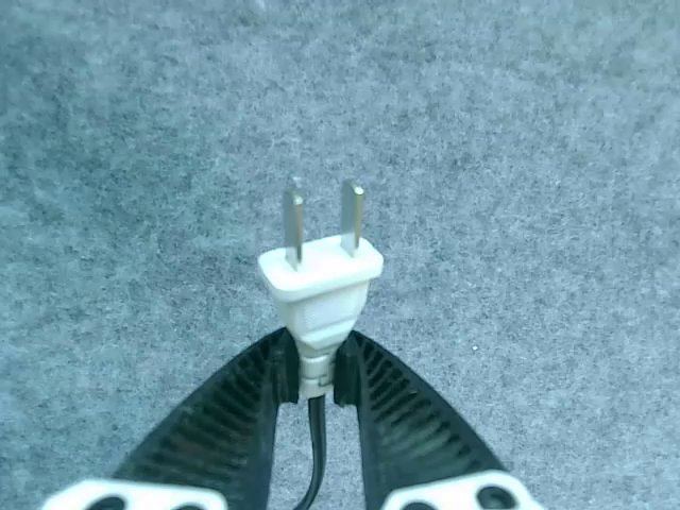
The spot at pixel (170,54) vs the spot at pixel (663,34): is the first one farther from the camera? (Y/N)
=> N
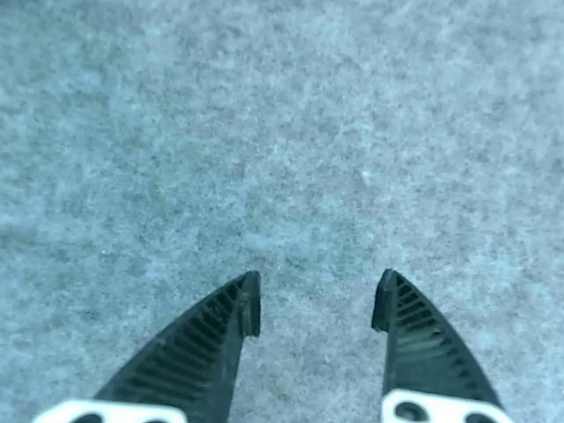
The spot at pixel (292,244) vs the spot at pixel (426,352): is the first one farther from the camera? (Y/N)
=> Y
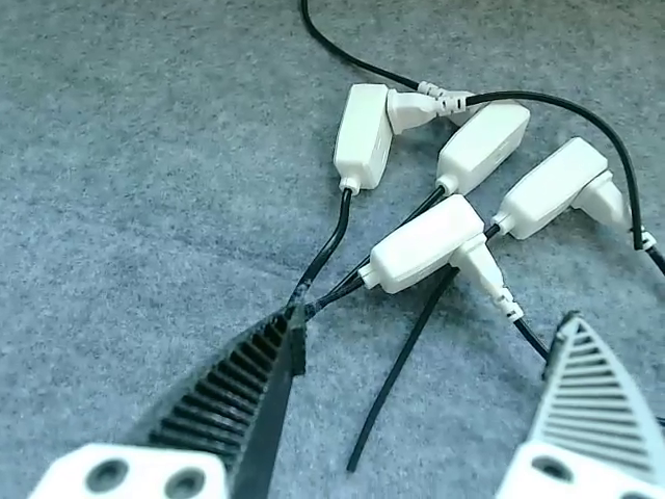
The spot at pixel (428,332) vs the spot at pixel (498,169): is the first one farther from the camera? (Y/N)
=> N
